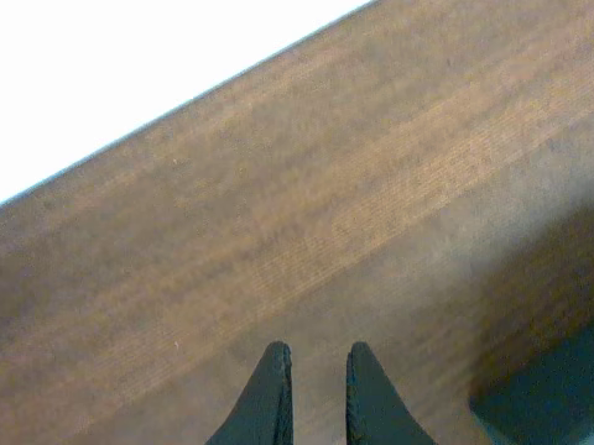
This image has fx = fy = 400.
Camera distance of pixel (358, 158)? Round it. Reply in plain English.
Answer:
Close to 26 centimetres.
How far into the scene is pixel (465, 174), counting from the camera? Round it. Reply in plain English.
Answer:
I'd say 25 centimetres.
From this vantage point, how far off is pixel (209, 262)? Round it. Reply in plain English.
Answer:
I'd estimate 25 centimetres.
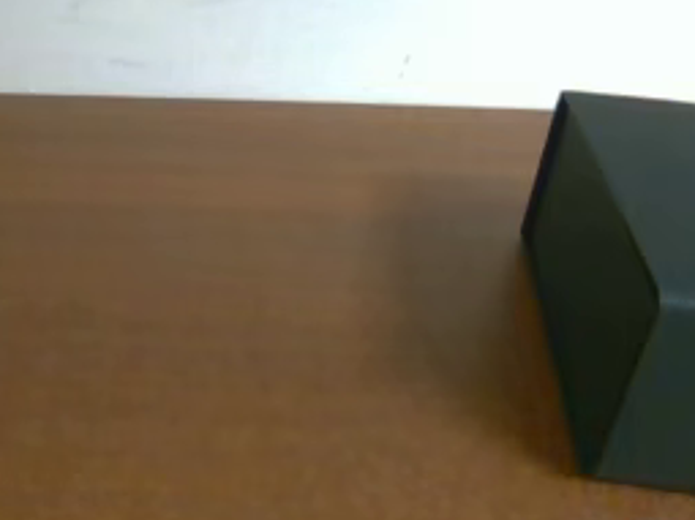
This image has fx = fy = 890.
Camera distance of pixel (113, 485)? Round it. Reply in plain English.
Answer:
Close to 31 centimetres.
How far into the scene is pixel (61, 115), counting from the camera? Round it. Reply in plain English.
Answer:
I'd say 57 centimetres.
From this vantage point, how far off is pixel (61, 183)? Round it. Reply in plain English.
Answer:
I'd estimate 49 centimetres.
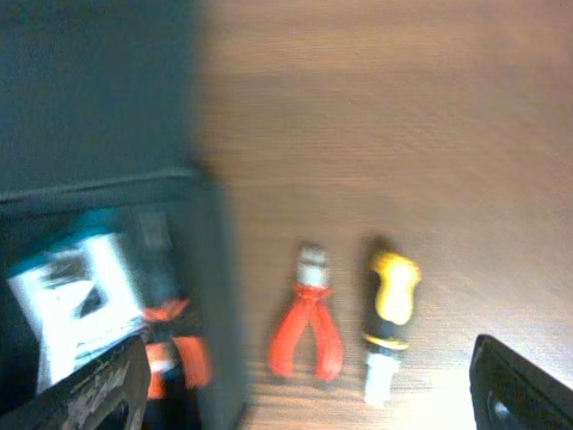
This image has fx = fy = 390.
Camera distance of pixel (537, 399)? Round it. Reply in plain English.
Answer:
Close to 6 centimetres.
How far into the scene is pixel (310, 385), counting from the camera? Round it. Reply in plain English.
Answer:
I'd say 31 centimetres.
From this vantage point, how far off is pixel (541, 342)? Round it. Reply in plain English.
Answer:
I'd estimate 29 centimetres.
